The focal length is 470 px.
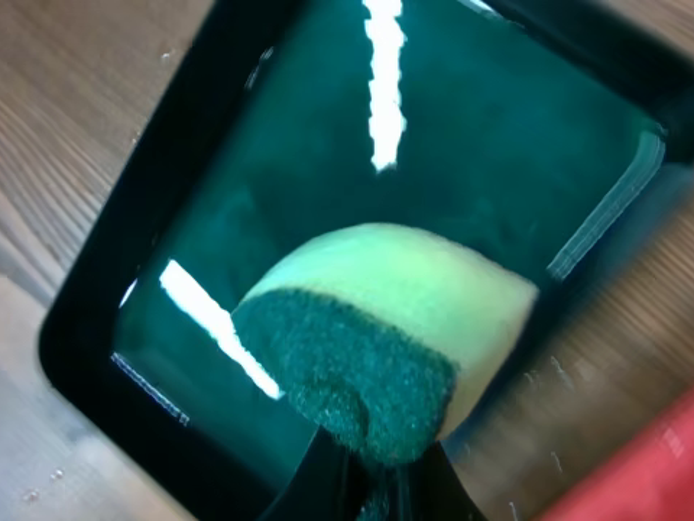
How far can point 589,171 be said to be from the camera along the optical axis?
0.625 feet

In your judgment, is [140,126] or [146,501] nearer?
[140,126]

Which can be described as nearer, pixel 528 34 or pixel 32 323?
pixel 528 34

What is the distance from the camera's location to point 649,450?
194 mm

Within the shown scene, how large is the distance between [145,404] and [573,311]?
230 millimetres

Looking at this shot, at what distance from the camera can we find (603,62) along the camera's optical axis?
0.18 metres

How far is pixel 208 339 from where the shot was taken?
25.6 centimetres

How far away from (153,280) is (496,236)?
182mm

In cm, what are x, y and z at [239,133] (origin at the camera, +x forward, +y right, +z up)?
(23.9, -5.4, 6.3)

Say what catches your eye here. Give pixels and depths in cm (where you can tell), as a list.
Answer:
- narrow black tray (87, 319): 27.0 cm
- yellow-and-green sponge (392, 319)

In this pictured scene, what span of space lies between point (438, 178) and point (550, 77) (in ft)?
0.20

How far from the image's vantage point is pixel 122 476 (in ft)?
0.93

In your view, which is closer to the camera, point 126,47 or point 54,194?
point 126,47

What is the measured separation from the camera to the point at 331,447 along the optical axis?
0.07 metres

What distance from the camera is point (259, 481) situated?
0.26 metres

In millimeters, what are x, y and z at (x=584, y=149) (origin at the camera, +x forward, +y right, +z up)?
(190, 100, 46)

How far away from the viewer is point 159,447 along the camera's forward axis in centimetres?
26.3

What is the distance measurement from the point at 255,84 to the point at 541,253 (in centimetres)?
15.8
